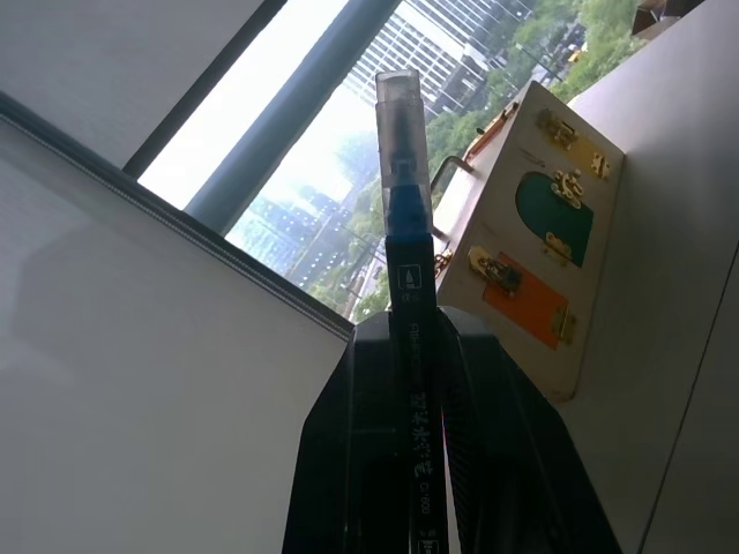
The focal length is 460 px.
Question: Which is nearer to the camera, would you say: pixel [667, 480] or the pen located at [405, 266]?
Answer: The pen located at [405, 266] sits closer.

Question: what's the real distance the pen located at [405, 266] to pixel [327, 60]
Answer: The distance is about 0.875 meters.

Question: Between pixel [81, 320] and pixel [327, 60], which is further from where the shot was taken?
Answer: Probably pixel [327, 60].

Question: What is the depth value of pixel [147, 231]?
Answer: The camera is 0.597 meters from pixel [147, 231].

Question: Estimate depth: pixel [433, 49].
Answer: The depth is 1.436 meters.

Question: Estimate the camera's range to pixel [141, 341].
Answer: About 0.574 meters.

